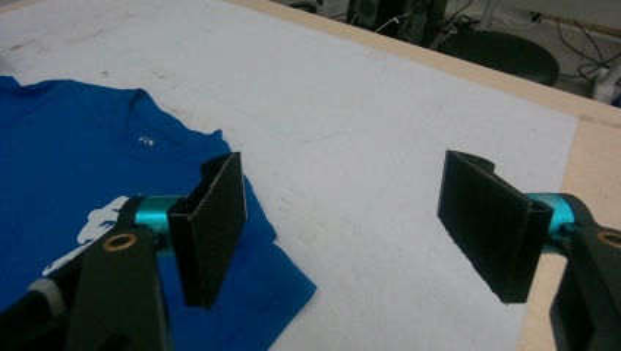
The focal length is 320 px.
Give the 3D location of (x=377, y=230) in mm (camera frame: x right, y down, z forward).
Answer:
(51, 42, 244)

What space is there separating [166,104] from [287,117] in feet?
0.453

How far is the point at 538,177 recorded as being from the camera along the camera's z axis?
276 millimetres

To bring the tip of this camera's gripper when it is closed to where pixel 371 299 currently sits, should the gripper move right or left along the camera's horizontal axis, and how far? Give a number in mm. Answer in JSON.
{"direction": "right", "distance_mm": 32}

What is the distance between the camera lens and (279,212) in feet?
0.838

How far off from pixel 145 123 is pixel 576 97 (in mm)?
467

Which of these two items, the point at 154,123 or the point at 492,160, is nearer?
the point at 492,160

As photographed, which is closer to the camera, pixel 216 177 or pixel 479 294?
pixel 216 177

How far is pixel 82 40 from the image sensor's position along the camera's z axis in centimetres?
45.6

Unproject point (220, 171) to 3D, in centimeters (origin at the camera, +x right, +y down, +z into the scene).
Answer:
(-2.5, -0.1, 8.9)

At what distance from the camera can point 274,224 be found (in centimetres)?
24.8

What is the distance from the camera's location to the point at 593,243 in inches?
2.46

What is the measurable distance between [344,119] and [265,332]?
0.709 feet

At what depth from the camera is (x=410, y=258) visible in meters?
0.228

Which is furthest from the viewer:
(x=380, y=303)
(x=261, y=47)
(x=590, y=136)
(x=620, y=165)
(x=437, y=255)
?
(x=261, y=47)

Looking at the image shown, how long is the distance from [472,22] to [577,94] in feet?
2.141

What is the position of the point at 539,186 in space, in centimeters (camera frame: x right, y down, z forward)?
(19.6, 1.0, 26.9)

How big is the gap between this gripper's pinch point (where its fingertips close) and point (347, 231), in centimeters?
13.8

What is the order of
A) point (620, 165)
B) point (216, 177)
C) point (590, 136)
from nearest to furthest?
point (216, 177), point (620, 165), point (590, 136)

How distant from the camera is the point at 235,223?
0.096 metres

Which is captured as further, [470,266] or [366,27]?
[366,27]

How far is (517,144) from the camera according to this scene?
11.98 inches

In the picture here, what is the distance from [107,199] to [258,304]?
15.9cm

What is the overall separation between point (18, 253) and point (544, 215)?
31.3cm

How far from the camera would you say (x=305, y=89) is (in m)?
0.366

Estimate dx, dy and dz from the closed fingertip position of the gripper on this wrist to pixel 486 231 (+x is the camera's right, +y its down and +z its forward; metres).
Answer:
(0.037, 0.008, -0.030)

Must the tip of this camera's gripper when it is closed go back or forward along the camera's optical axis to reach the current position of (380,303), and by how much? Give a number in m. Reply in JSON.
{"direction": "forward", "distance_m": 0.095}
